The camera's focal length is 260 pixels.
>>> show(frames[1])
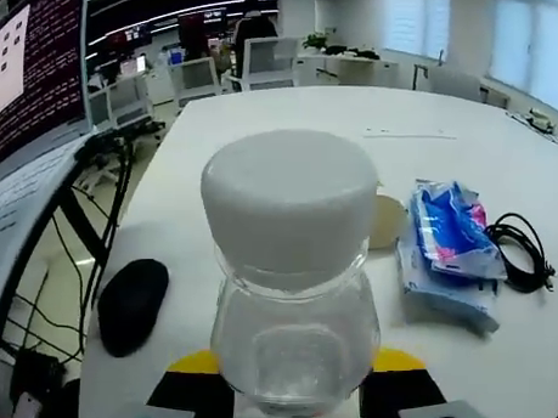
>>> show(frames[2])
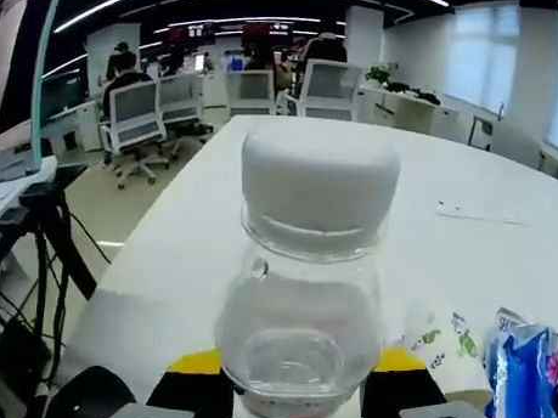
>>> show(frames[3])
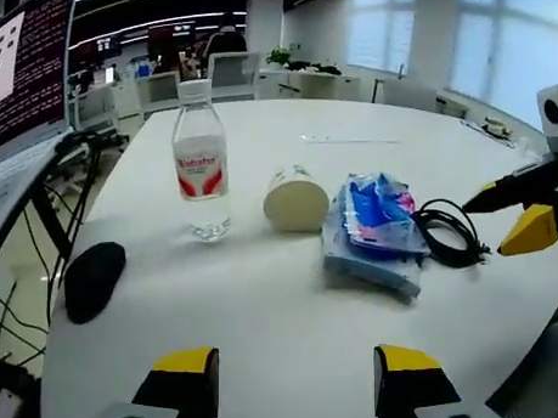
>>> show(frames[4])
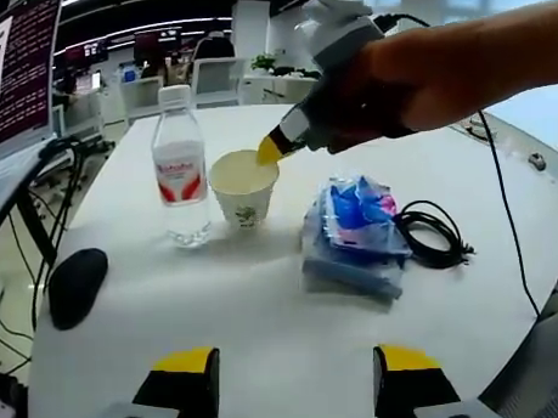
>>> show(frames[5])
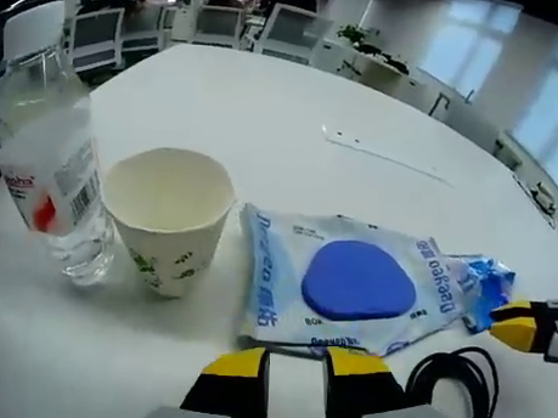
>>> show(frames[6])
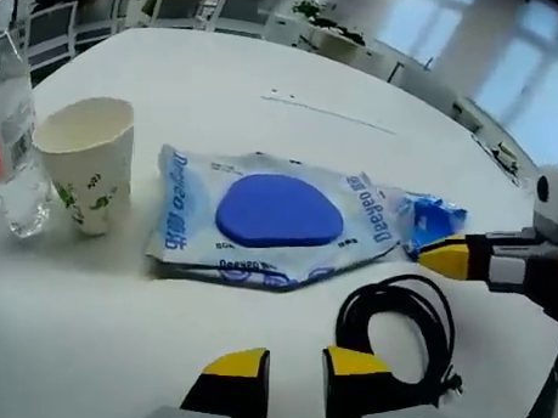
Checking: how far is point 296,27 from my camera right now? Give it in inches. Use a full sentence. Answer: Looking through the camera, point 296,27 is about 101.2 in away.
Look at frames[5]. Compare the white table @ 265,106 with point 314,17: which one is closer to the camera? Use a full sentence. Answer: Comparing the white table @ 265,106 and point 314,17, the smaller distance from the camera belongs to the white table @ 265,106.
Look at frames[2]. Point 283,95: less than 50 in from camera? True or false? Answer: False.
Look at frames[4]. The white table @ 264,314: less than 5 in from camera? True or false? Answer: False.
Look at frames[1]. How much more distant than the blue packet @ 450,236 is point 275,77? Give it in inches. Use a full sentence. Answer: The additional distance from the camera to point 275,77, beyond the blue packet @ 450,236, is 65.3 in.
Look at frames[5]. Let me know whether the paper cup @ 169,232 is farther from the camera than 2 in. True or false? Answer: True.
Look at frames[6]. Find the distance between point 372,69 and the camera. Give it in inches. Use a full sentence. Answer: The distance from the camera to point 372,69 comes out to 114.6 in.
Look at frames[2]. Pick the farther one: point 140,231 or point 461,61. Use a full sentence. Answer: Of point 140,231 and point 461,61, the one sitting further away is point 461,61.
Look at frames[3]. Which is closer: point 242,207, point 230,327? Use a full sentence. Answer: Out of point 242,207 and point 230,327, closest to the camera is point 230,327.
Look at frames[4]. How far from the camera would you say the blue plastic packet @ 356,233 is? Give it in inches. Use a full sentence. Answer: Measured from the camera, the blue plastic packet @ 356,233 is 10.6 in away.
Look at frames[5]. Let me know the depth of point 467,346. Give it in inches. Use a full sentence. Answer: Judging by eye, point 467,346 is 6.5 in from the camera.
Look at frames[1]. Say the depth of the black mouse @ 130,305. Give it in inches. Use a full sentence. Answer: The camera is separated from the black mouse @ 130,305 by 7.6 in.
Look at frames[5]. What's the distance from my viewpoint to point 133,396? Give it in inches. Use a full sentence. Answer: Point 133,396 appears at a camera distance of 4.1 in.
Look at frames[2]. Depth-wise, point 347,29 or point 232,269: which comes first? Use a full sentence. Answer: Comparing point 347,29 and point 232,269, the smaller distance from the camera belongs to point 232,269.
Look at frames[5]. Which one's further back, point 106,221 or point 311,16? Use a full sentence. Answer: Of point 106,221 and point 311,16, the one sitting further away is point 311,16.
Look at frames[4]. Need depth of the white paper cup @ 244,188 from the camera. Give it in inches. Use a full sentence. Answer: The distance from the camera to the white paper cup @ 244,188 is 11.0 in.
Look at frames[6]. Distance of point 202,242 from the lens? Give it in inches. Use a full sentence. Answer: From where the picture was taken, point 202,242 is about 6.7 in away.
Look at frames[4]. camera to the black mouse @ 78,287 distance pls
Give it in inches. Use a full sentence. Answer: The range from the camera to the black mouse @ 78,287 is 7.7 in.
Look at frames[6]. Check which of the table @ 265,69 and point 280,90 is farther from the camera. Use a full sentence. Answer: Of the table @ 265,69 and point 280,90, the one farther from the camera is the table @ 265,69.
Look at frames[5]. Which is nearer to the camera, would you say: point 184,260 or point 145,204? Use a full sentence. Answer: The nearer to the camera, of point 184,260 and point 145,204, is point 184,260.
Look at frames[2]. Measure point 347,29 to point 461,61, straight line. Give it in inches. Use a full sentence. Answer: Point 461,61 lies at a distance from point 347,29 of about 111.7 in.
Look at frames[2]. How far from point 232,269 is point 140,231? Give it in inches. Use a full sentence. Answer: From point 140,231 to point 232,269 it is 5.9 in.
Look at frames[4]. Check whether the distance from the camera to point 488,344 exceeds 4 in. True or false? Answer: True.
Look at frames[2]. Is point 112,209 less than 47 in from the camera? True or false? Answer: False.
